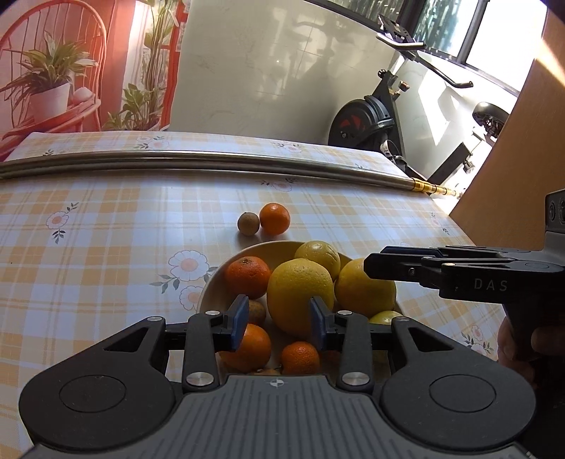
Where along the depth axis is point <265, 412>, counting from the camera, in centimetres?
4.7 cm

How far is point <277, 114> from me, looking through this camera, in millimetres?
1442 mm

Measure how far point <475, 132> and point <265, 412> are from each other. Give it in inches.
41.3 in

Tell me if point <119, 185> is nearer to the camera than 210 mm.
No

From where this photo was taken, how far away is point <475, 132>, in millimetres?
691 mm

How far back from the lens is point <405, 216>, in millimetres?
444 mm

